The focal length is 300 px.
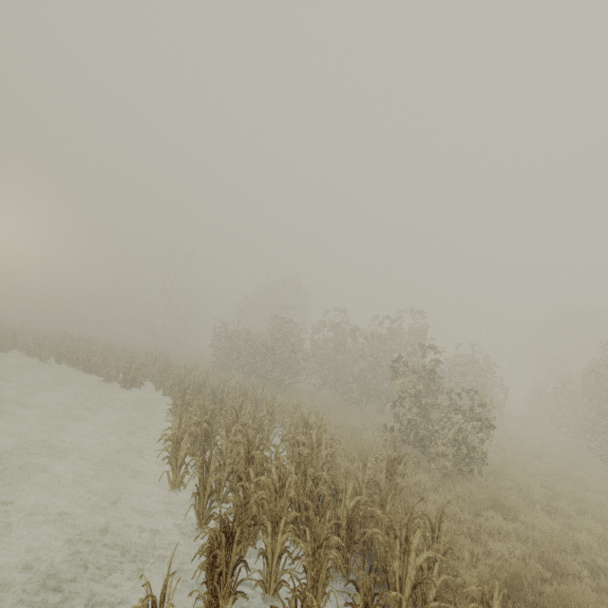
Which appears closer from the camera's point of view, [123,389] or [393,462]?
[393,462]

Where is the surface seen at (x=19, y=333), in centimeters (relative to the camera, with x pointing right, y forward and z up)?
(-2194, 2344, -231)

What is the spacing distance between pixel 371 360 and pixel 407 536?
54.0 ft

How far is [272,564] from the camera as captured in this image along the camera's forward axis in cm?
473

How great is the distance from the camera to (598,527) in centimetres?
805

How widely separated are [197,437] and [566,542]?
31.6 feet

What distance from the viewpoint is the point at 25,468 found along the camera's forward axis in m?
8.17

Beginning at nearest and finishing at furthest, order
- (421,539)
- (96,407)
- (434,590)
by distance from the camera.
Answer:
1. (434,590)
2. (421,539)
3. (96,407)

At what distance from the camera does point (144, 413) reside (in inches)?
566

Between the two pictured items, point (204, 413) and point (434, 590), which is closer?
point (434, 590)

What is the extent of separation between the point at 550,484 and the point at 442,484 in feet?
16.7

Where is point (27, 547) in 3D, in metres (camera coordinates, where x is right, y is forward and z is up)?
(-5.05, 5.54, -4.44)

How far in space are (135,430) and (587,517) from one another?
584 inches

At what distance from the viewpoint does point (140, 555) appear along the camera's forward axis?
554cm

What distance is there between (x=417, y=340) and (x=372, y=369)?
4.12 m

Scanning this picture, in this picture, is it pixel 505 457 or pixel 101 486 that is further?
pixel 505 457

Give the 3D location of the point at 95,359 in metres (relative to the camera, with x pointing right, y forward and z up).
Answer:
(-12.96, 18.89, -3.45)

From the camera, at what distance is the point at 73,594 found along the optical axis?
4656 mm

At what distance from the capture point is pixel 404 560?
163 inches

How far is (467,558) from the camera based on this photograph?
18.9 ft

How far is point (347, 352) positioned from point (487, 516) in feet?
47.2

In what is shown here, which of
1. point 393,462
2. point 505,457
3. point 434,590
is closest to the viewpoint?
point 434,590
